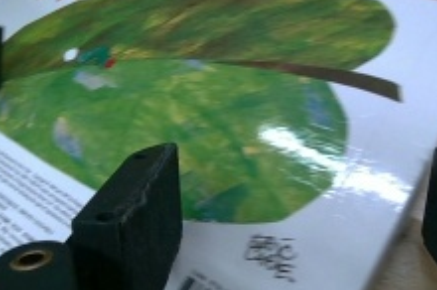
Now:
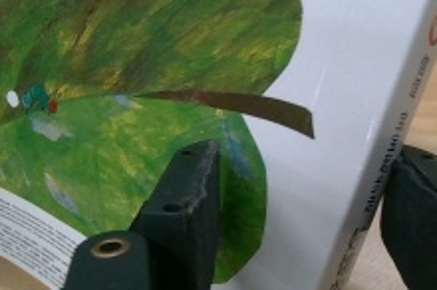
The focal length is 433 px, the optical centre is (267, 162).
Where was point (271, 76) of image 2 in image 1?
moved
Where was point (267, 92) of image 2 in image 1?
moved
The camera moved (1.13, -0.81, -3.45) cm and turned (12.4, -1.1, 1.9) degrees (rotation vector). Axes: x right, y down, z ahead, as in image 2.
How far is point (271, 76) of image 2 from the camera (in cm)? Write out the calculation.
In image 1: it moved, so can't triangulate
Depth by eye ~ 9.2 cm
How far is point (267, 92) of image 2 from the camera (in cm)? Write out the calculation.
In image 1: it moved, so can't triangulate
Depth by eye ~ 9.3 cm
